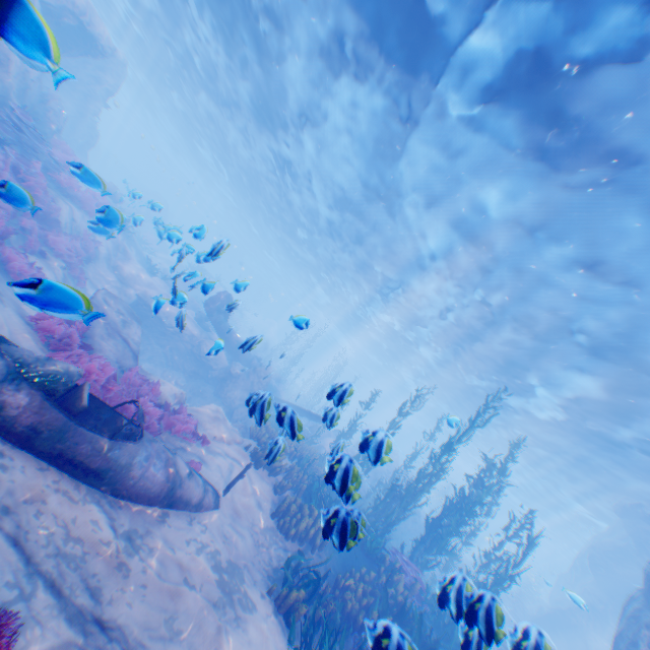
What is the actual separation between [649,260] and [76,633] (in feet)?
46.2

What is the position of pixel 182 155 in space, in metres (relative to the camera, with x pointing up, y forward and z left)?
(26.00, 49.97, 21.94)

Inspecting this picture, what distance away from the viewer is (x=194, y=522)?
6.57 metres

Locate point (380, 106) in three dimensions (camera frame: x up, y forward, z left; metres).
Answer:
(8.44, 12.53, -2.13)

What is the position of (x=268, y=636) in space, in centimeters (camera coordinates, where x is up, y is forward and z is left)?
(-565, 590, 102)

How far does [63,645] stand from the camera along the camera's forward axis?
10.9 feet

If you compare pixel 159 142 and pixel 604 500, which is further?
pixel 159 142

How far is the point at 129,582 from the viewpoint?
4.53 meters

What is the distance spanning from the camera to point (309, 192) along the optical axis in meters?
23.6

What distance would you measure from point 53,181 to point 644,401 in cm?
2674

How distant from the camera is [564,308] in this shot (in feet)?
42.5

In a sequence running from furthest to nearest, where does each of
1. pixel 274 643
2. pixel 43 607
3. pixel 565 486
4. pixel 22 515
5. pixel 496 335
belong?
pixel 565 486, pixel 496 335, pixel 274 643, pixel 22 515, pixel 43 607

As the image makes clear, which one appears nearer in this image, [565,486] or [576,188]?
[576,188]

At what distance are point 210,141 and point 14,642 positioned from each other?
126ft

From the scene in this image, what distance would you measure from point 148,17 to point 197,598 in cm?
3277

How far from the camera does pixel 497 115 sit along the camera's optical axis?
943 centimetres

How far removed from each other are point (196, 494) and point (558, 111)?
1254cm

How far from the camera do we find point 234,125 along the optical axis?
991 inches

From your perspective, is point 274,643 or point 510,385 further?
point 510,385

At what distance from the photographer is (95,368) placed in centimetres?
672

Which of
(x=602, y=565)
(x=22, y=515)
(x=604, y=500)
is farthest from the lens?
(x=604, y=500)

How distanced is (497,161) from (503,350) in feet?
39.3

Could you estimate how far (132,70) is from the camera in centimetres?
3588
